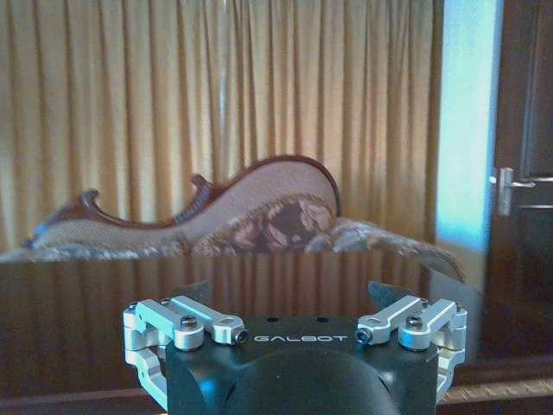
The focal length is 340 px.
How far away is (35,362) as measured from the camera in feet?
1.069

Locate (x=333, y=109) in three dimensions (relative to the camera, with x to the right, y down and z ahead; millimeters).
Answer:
(447, -738, 2475)

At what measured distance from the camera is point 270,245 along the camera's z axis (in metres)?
1.629

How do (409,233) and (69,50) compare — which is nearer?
(69,50)

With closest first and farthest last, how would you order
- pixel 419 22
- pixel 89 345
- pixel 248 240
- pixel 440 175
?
pixel 89 345
pixel 248 240
pixel 440 175
pixel 419 22

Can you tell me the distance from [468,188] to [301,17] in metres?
1.616

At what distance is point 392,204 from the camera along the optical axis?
2.614m

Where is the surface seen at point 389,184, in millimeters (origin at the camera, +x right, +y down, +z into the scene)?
(898, -195, 2590)

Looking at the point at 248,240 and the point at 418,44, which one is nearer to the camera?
the point at 248,240

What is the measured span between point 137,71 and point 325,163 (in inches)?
56.63

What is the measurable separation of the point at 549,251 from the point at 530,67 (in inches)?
35.82

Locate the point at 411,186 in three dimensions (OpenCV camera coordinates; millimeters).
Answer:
(1080, -183, 2610)

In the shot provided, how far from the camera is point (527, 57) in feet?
5.278

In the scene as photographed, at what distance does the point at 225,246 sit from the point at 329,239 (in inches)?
19.61

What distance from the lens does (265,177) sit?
187.6 cm

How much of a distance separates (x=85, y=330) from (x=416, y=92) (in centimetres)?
274.1

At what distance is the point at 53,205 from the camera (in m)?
2.256

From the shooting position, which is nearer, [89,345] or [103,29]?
[89,345]

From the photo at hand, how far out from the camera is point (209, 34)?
7.474ft

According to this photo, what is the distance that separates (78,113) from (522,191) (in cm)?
264.5

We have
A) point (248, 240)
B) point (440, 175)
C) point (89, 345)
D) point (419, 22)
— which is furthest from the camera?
point (419, 22)

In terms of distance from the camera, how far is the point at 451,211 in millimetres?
2051

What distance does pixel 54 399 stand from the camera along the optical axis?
278 mm
